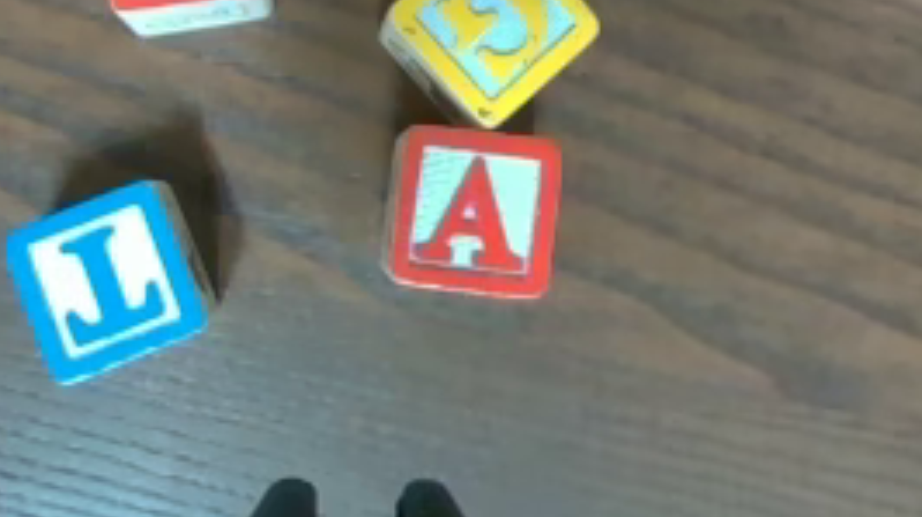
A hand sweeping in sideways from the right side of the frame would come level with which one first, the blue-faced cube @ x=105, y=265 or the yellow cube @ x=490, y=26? the yellow cube
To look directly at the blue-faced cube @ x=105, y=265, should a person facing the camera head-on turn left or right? right
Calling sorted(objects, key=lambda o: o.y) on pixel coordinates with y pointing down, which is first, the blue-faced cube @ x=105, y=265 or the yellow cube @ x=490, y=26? the yellow cube
